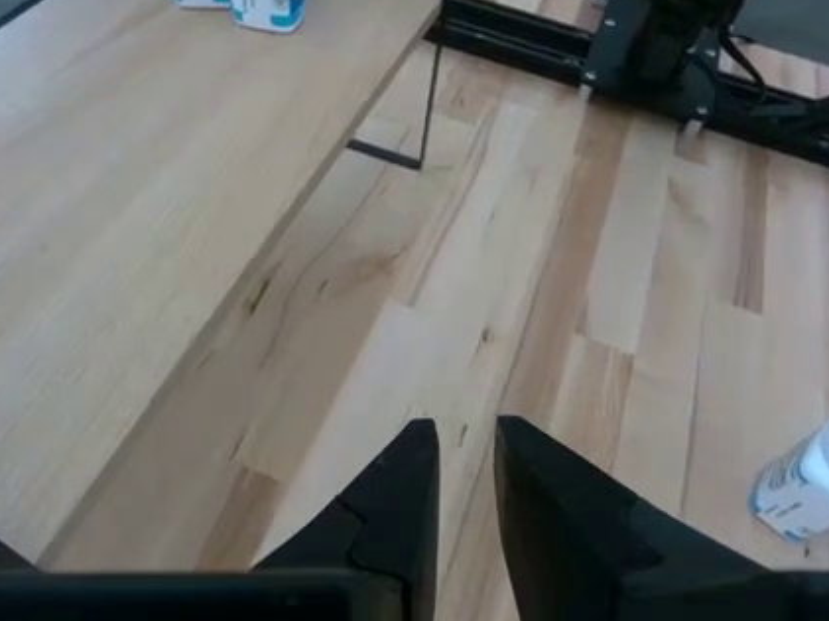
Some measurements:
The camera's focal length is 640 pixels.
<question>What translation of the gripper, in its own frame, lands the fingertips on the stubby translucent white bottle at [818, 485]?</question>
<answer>21.1 centimetres to the right / 13.6 centimetres down / 19.6 centimetres forward.</answer>
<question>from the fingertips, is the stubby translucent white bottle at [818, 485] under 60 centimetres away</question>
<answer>Yes.</answer>
